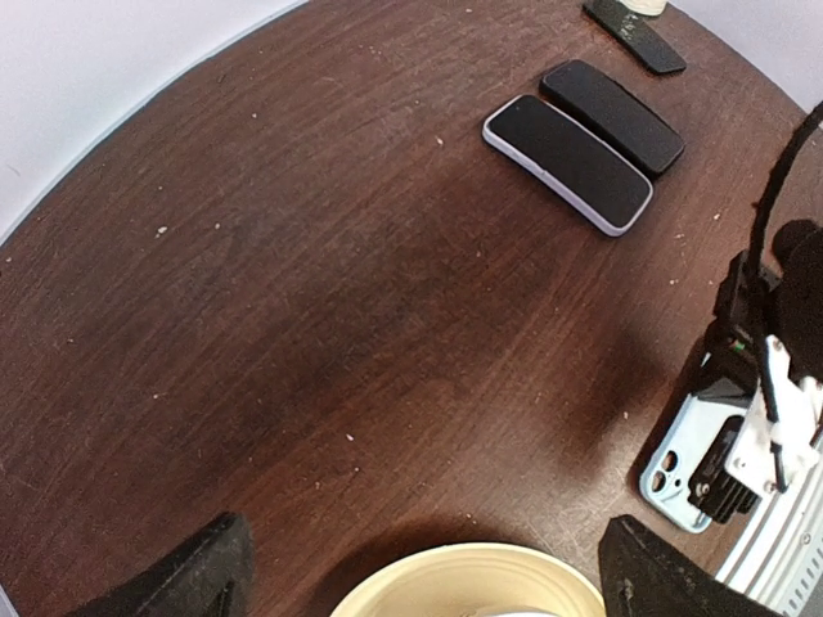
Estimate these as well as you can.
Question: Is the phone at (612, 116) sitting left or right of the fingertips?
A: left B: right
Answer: B

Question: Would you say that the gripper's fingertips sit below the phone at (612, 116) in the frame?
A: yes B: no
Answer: A

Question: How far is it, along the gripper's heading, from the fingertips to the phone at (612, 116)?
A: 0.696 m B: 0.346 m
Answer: B

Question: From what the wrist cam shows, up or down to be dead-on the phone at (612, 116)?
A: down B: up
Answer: B

